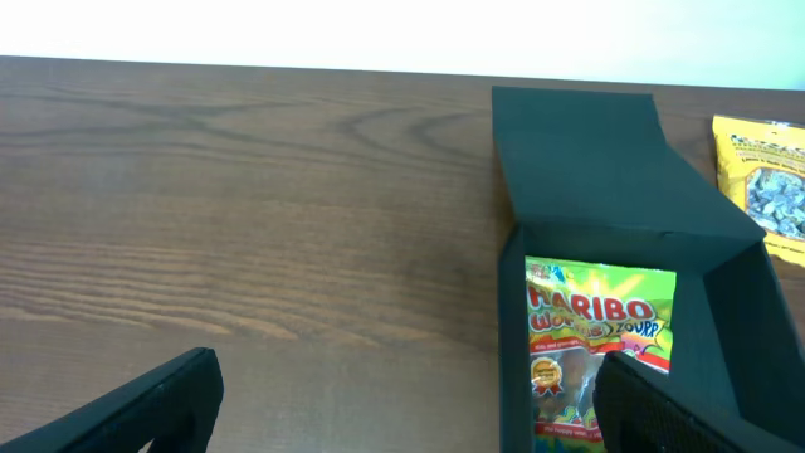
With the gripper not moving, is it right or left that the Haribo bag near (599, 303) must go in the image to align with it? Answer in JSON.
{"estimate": "left"}
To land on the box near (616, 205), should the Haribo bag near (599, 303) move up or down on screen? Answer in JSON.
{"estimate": "up"}
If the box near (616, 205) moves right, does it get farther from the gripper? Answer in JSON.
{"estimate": true}
